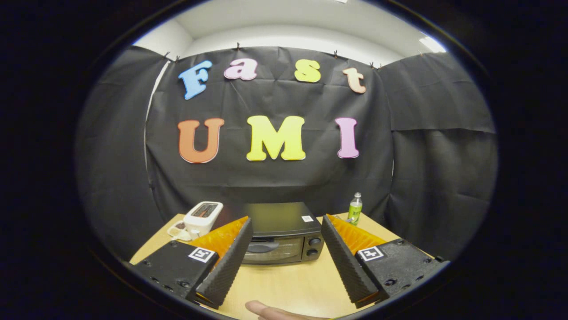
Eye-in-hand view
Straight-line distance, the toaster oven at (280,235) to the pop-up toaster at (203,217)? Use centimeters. 33.7 cm
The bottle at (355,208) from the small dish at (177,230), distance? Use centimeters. 88.8 cm
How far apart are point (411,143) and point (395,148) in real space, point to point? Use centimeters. 16.6 cm
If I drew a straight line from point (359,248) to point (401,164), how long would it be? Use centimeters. 116.0 cm
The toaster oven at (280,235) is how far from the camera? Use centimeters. 34.2 cm
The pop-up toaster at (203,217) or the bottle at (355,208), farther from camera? the bottle
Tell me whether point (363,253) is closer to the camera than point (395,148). yes
